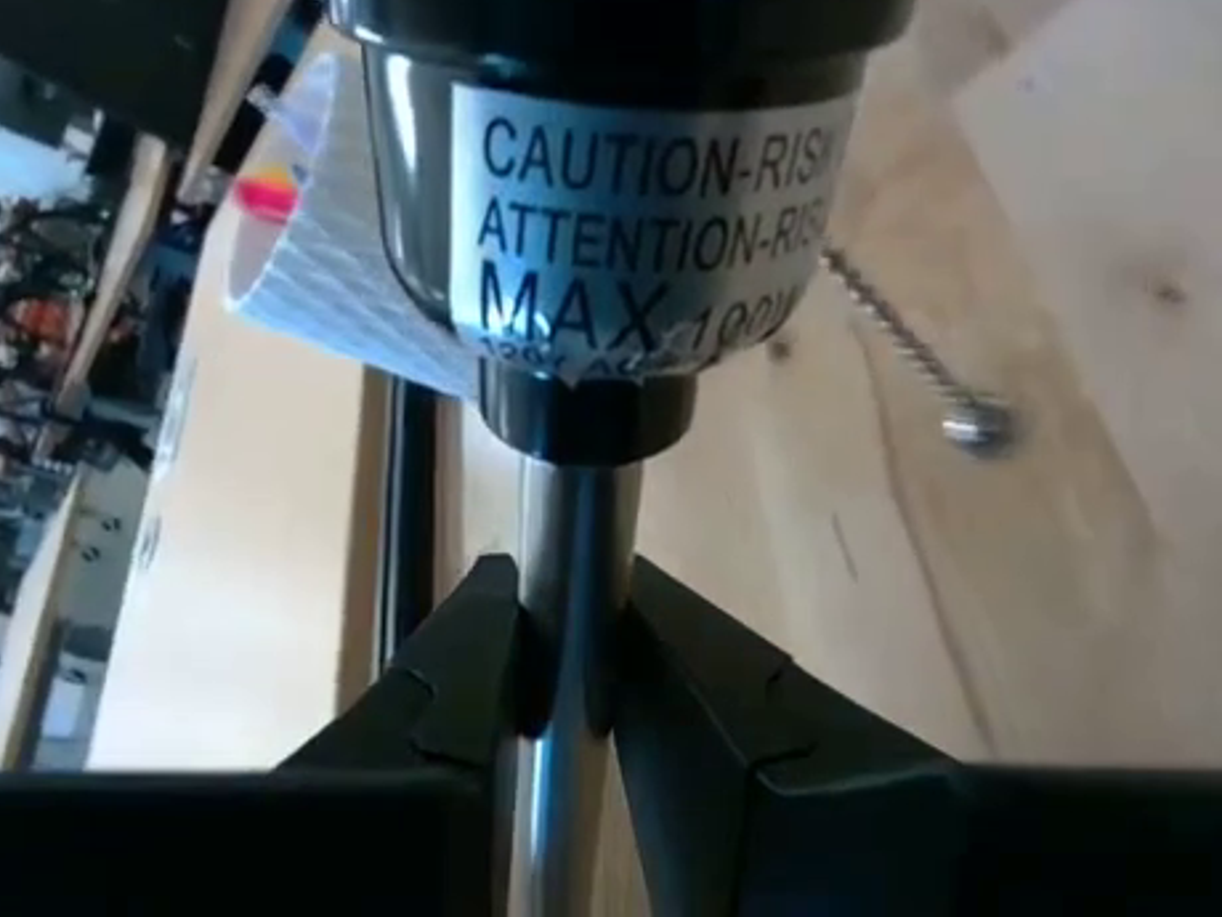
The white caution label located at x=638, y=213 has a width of 2 centimeters.
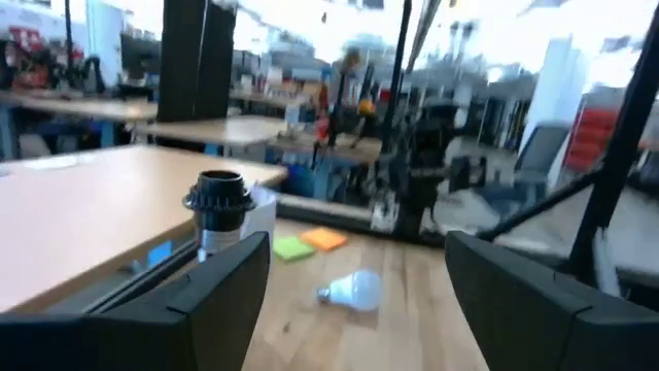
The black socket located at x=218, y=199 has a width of 4 centimeters.
